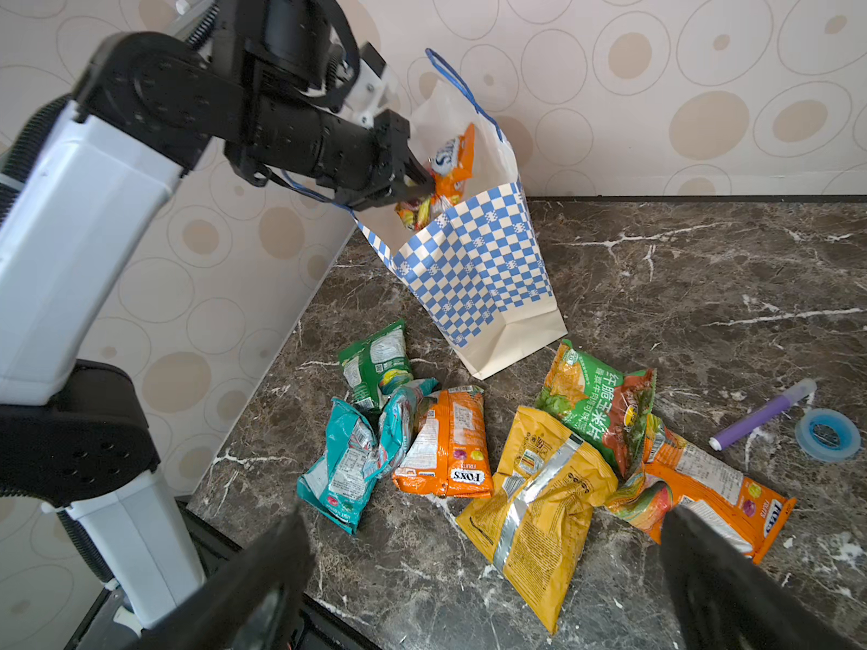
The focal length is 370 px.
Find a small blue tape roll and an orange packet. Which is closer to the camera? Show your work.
Small blue tape roll: pixel (830, 452), depth ≈ 37.8 cm
Orange packet: pixel (442, 468), depth ≈ 46.8 cm
Comparison: 37.8 < 46.8
Closer: small blue tape roll
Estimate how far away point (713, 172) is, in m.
0.605
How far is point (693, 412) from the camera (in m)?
0.454
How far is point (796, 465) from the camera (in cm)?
39.6
